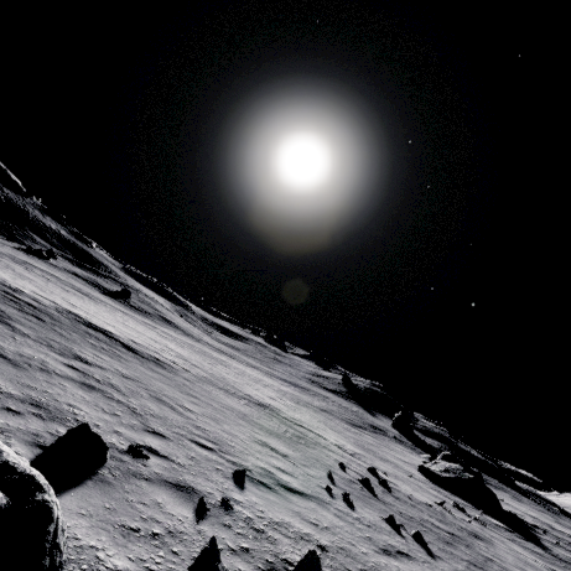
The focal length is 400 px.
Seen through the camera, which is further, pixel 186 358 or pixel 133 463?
pixel 186 358

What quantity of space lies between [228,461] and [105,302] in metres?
29.6

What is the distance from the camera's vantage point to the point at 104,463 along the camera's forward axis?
17.9 feet

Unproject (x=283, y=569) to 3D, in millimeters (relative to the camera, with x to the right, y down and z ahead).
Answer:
(-30, 3815, 4904)

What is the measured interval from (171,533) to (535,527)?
35.3m

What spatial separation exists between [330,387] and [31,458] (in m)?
74.6

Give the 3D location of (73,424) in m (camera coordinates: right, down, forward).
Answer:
(-3.44, 2.31, 6.33)

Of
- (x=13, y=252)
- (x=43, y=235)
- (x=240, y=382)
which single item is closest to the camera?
(x=240, y=382)

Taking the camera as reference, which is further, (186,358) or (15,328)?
(186,358)

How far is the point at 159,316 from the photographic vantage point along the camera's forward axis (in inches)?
2058

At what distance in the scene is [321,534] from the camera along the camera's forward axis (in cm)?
674

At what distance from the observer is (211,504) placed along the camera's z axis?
5807 mm

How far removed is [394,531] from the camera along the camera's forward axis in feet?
29.9

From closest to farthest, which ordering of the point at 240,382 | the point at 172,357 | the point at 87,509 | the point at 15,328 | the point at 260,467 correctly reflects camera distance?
the point at 87,509
the point at 260,467
the point at 15,328
the point at 172,357
the point at 240,382

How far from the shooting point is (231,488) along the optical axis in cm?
684

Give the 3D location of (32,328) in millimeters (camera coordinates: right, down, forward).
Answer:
(-7322, 1362, 11622)

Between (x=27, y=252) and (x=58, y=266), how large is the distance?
350 cm

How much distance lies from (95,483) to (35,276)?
25.4 meters

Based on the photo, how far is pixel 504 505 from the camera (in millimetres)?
32494

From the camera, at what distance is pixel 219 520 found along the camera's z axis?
17.8ft

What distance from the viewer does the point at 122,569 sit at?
353 cm

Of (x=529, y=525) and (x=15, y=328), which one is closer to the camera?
(x=15, y=328)

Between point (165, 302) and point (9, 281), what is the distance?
2417 inches
